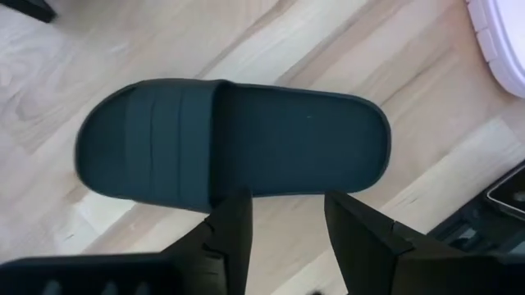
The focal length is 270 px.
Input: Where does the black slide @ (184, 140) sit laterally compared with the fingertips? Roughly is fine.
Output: Left 6 centimeters
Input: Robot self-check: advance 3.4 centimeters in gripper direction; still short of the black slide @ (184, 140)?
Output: Yes
